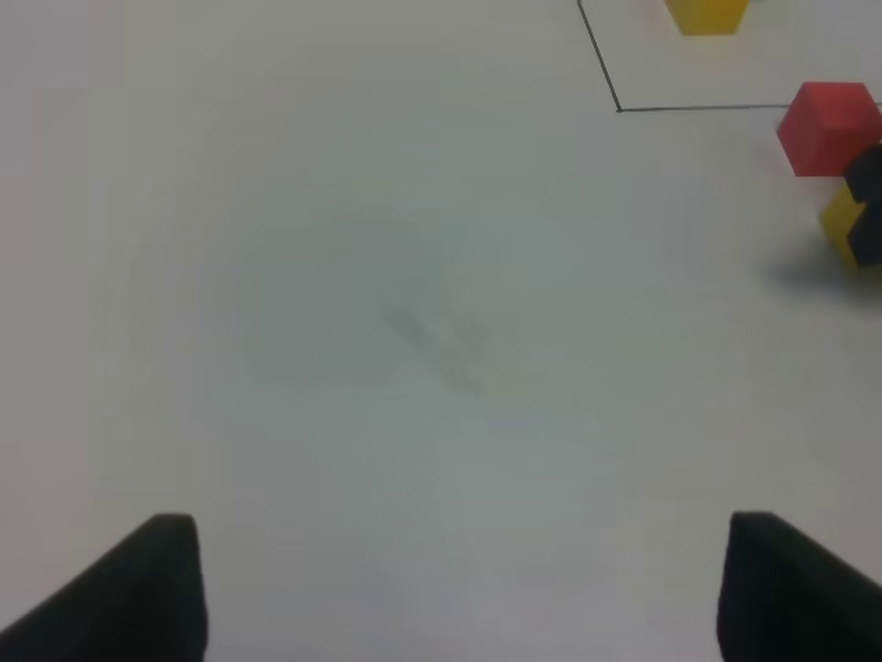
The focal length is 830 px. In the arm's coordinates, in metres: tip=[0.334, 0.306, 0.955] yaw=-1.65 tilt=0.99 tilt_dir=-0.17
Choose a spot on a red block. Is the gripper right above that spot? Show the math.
Red block: pixel (828, 126)
Going straight down, the gripper lands: below the picture
Gap right in the picture ~ 0.216 m
Gap up in the picture ~ 0.281 m
Picture right, in the arm's axes = (cos(yaw), sin(yaw)) = (cos(-1.65), sin(-1.65)) = (-0.079, -0.997)
Picture up, in the arm's axes = (-sin(yaw), cos(yaw)) = (0.997, -0.079)
Move = gap right * picture right + gap up * picture up = 0.216 * (-0.079, -0.997) + 0.281 * (0.997, -0.079) = (0.263, -0.238) m
Target = tip + move = (0.334, 0.306) + (0.263, -0.238) = (0.597, 0.068) m
Distance to move = sqrt(0.263**2 + (-0.238)**2) = 0.355 m
Lined up (within 0.02 m)? 0.355 >= 0.02, so no
